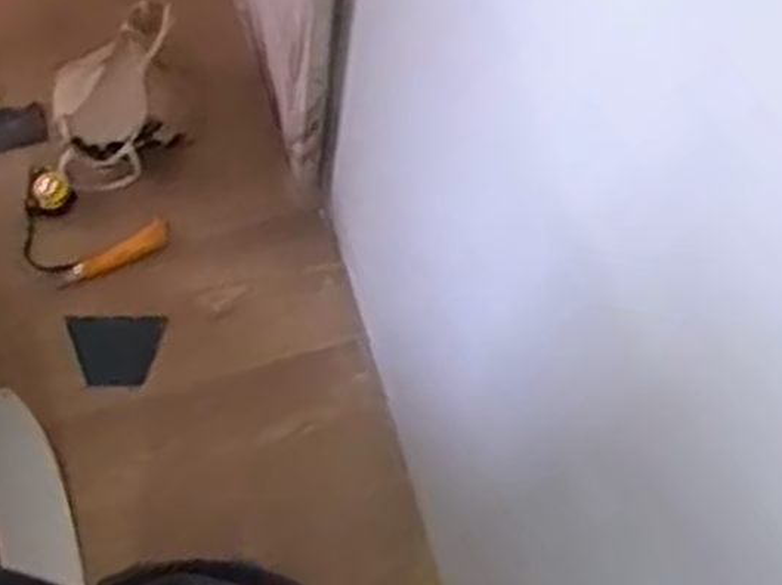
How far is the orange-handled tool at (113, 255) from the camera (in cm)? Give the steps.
Opposite edges: (65, 284), (168, 227)
True size across the view: about 17.0 cm
Apparent size = sqrt((168 - 65)^2 + (284 - 227)^2) = 118 px
Focal length: about 1130 px
Depth = focal length * true size / apparent size = 1130 * 17.0 / 118 = 162.8 cm
